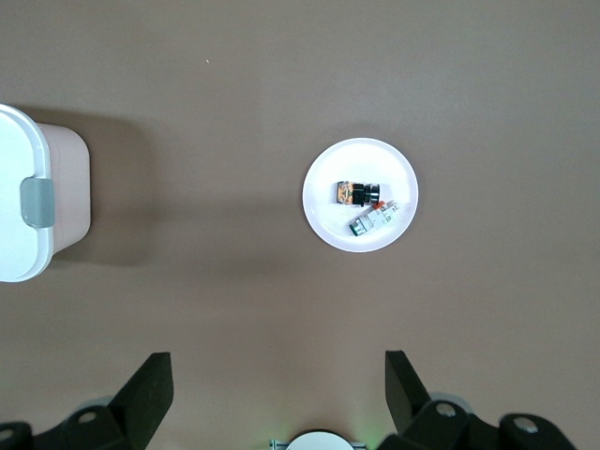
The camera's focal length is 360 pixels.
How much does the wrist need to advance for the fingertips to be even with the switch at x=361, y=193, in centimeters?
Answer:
42.1
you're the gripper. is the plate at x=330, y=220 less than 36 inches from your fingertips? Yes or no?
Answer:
Yes.
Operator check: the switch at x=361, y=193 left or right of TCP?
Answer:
right
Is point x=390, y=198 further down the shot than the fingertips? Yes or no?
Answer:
No.
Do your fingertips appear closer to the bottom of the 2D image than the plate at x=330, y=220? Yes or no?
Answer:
Yes.
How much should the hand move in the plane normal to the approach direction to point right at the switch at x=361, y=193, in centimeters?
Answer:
10.9 to the right; 6.4 up
